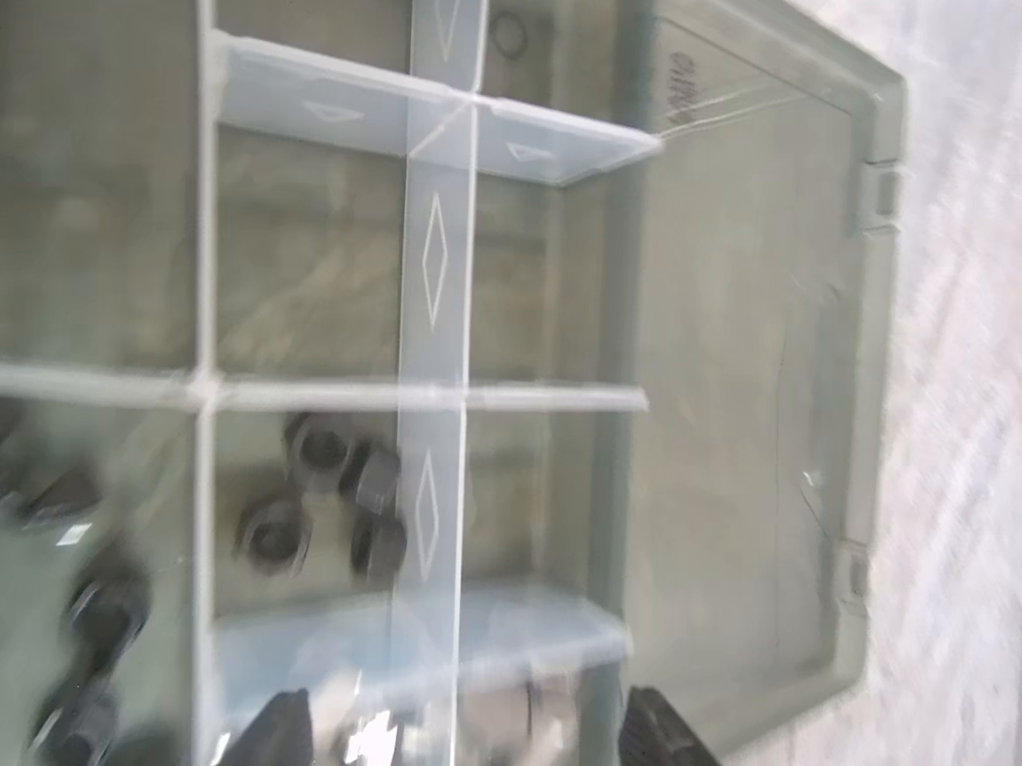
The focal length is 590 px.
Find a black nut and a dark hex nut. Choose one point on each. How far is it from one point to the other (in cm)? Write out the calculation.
Black nut: at (274, 532), depth ≈ 19.6 cm
Dark hex nut: at (375, 469), depth ≈ 20.3 cm
Offset across the image ≈ 3.6 cm
Depth offset = 20.3 − 19.6 = 0.7 cm
Straight-line distance = √(offset across the image² + depth offset²) = √(3.6² + 0.7²) = 3.7 cm
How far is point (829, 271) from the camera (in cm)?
31.0
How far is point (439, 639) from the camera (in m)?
0.174
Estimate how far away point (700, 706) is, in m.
0.291
